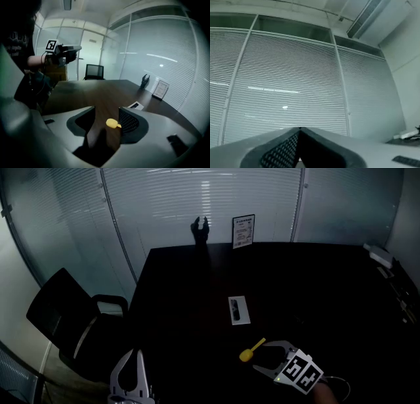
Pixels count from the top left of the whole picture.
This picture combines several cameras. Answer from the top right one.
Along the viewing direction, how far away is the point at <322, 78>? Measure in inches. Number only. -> 50.2
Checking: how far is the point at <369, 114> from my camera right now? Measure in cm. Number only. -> 133.1
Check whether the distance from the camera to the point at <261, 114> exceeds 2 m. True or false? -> False.
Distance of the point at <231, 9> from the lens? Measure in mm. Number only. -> 1170
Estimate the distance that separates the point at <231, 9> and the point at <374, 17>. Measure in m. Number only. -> 2.435
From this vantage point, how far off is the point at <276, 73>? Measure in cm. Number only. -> 107.5
